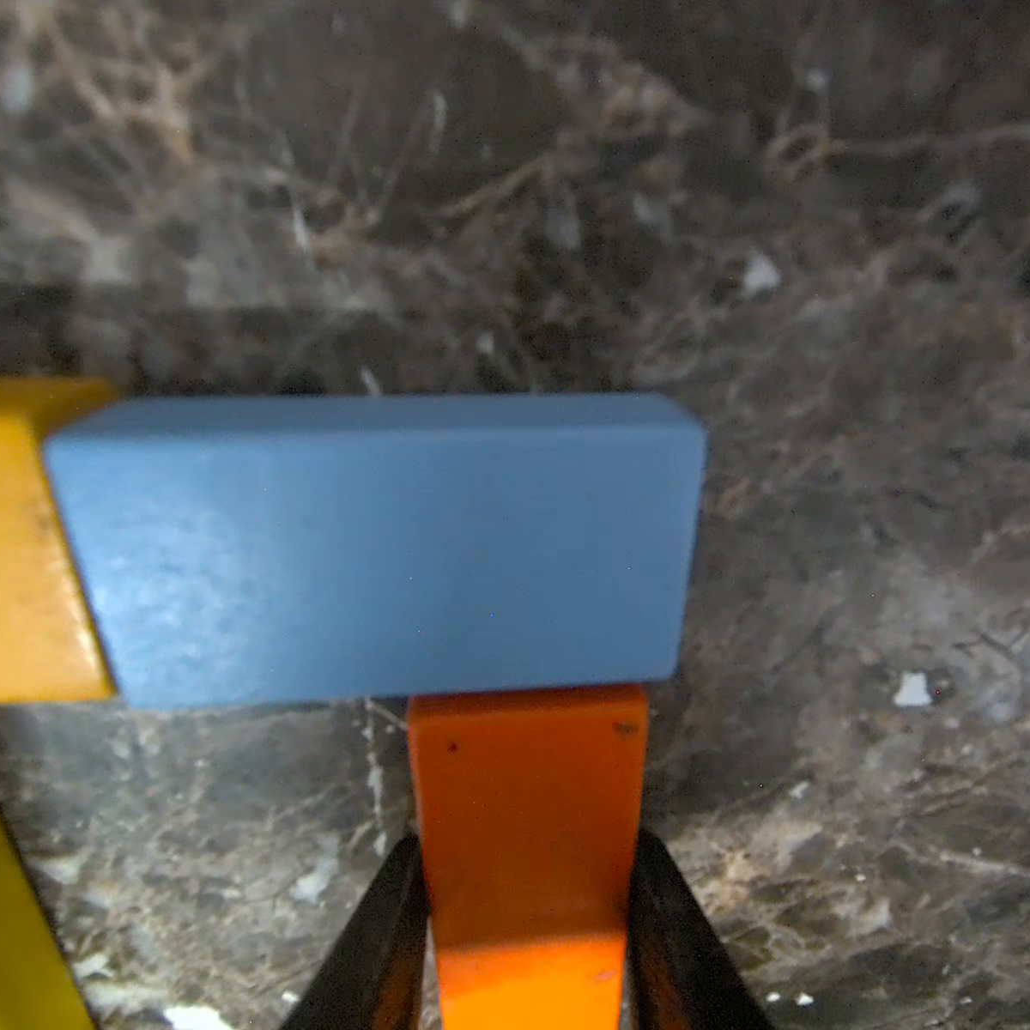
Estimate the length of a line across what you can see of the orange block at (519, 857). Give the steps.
True size ≈ 3.0 cm
Edges: (423, 857), (633, 857)
Size in pixels = 633 − 423 = 210 px
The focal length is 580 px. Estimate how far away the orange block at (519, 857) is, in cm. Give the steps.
Depth = focal length × true size ÷ size in pixels = 580 × 3.0 ÷ 210 = 8.3 cm
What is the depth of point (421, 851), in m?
0.08
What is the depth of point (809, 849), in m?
0.10
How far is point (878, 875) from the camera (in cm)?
11.1
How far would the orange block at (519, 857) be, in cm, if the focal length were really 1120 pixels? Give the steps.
Depth = focal length × true size ÷ size in pixels = 1120 × 3.0 ÷ 210 = 16.0 cm
